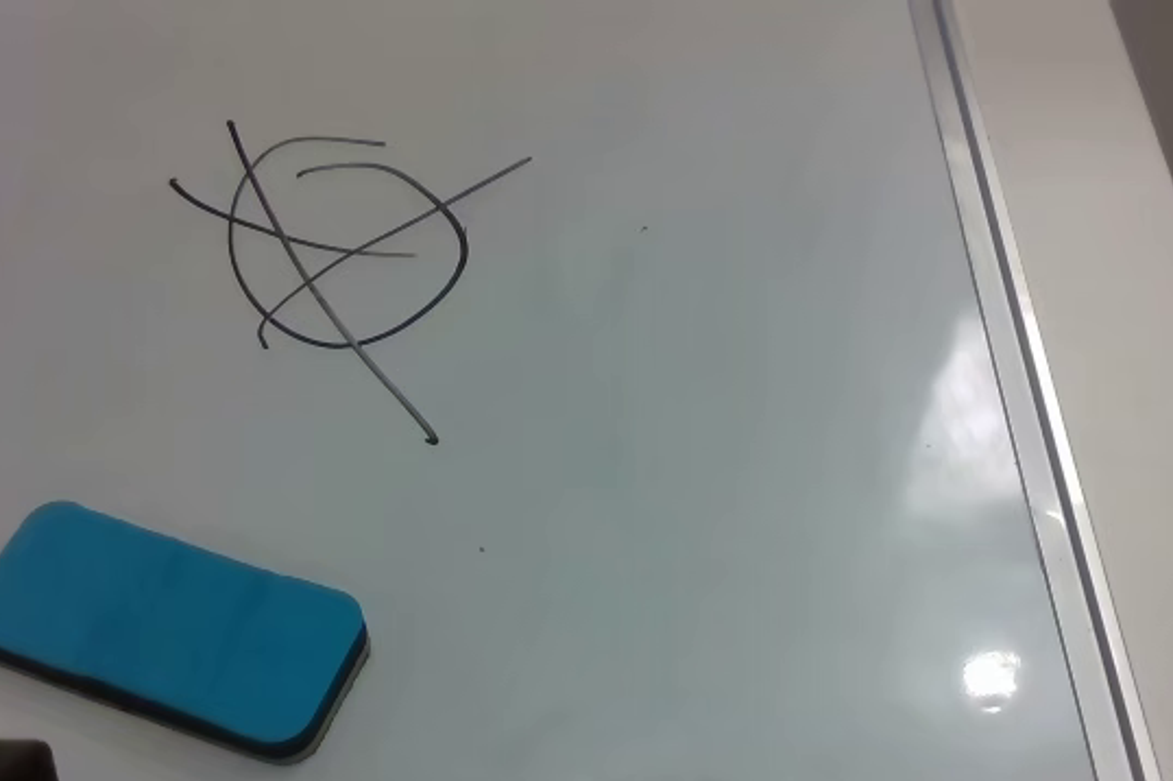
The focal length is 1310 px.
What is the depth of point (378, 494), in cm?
43.4
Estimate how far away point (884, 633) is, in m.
0.415
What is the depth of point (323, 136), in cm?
51.8
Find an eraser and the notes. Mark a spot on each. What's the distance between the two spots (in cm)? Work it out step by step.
Eraser: at (168, 629), depth ≈ 37.8 cm
Notes: at (343, 271), depth ≈ 48.2 cm
Gap across the image ≈ 12.7 cm
Depth gap = 48.2 - 37.8 = 10.4 cm
Distance = sqrt(gap across the image^2 + depth gap^2) = sqrt(12.7^2 + 10.4^2) = 16.4 cm
